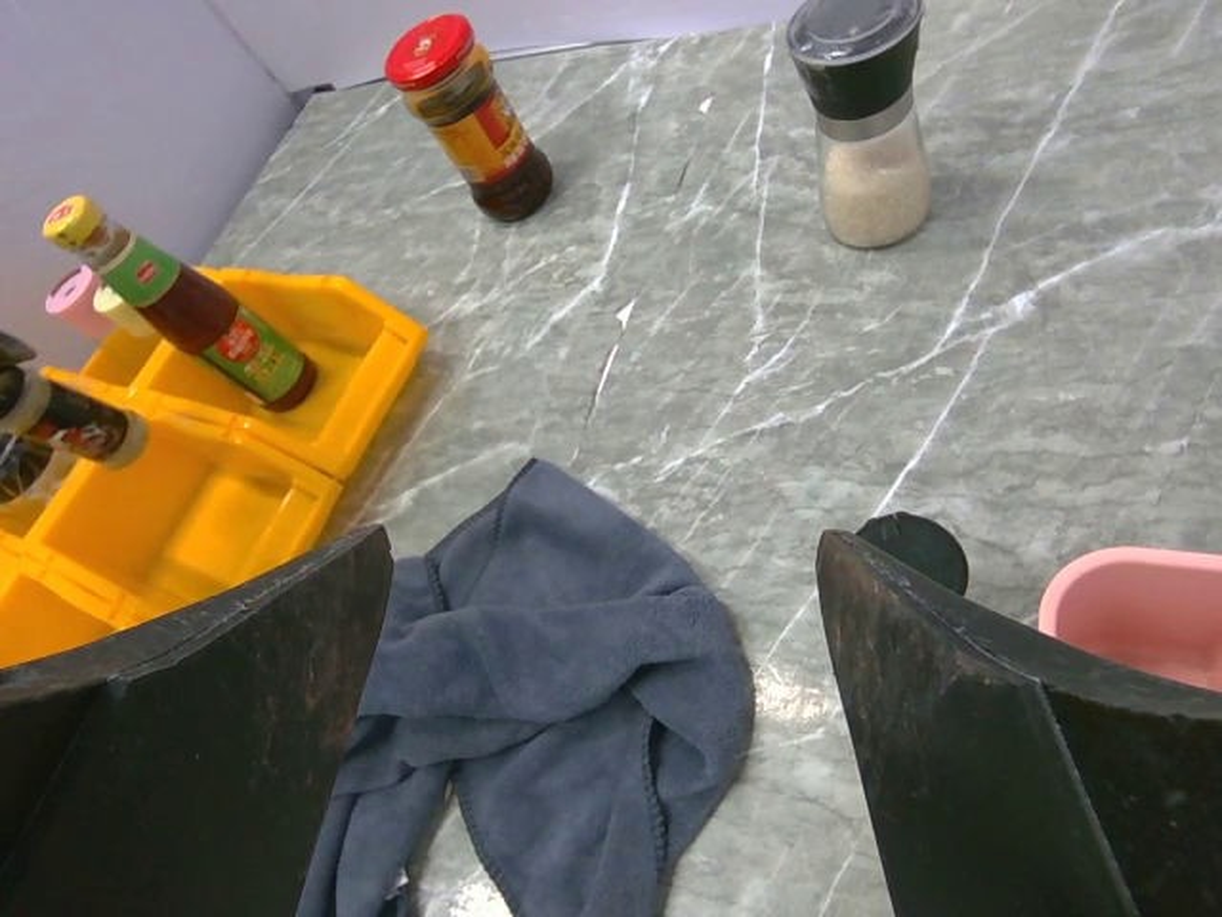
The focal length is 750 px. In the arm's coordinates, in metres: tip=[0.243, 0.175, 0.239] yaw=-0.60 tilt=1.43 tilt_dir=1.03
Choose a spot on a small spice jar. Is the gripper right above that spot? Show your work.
Small spice jar: at (440, 65)
Going straight down, the gripper lands at: (820, 744)
Gap right in the image ≈ -0.164 m
Gap up in the image ≈ 0.396 m
Image right, in the arm's axes = (cos(yaw), sin(yaw)) = (cos(-0.60), sin(-0.60)) = (0.825, -0.565)
Image up, in the arm's axes = (-sin(yaw), cos(yaw)) = (0.565, 0.825)
Move = gap right × image right + gap up × image up = -0.164 × (0.825, -0.565) + 0.396 × (0.565, 0.825) = (0.088, 0.419) m
Target = tip + move = (0.243, 0.175) + (0.088, 0.419) = (0.331, 0.594) m
Distance to move = √(0.088² + 0.419²) = 0.428 m
Lined up (within 0.02 m)? 0.428 ≥ 0.02, so no
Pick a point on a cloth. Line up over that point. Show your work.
Cloth: at (558, 673)
Going straight down, the gripper lands at: (820, 744)
Gap right in the image ≈ -0.114 m
Gap up in the image ≈ 0.034 m
Image right, in the arm's axes = (cos(yaw), sin(yaw)) = (cos(-0.60), sin(-0.60)) = (0.825, -0.565)
Image up, in the arm's axes = (-sin(yaw), cos(yaw)) = (0.565, 0.825)
Move = gap right × image right + gap up × image up = -0.114 × (0.825, -0.565) + 0.034 × (0.565, 0.825) = (-0.075, 0.092) m
Target = tip + move = (0.243, 0.175) + (-0.075, 0.092) = (0.168, 0.267) m
Distance to move = √((-0.075)² + 0.092²) = 0.119 m
Lined up before the move (within 0.02 m)? 0.119 ≥ 0.02, so no
